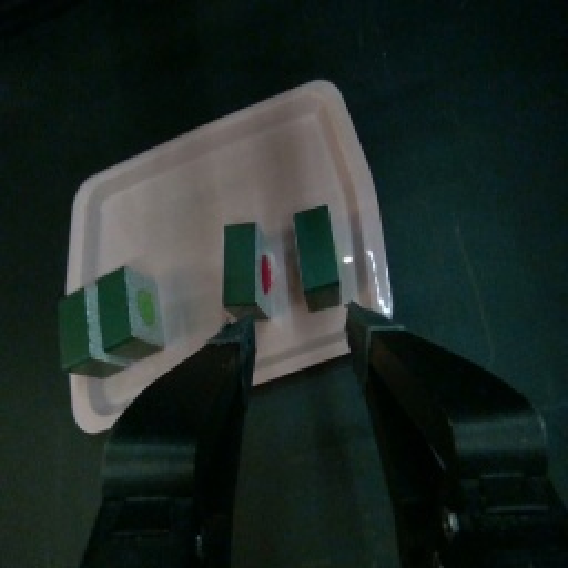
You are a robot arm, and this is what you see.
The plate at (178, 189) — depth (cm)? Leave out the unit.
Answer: 27.7
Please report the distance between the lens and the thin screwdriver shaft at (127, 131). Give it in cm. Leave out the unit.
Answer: not visible
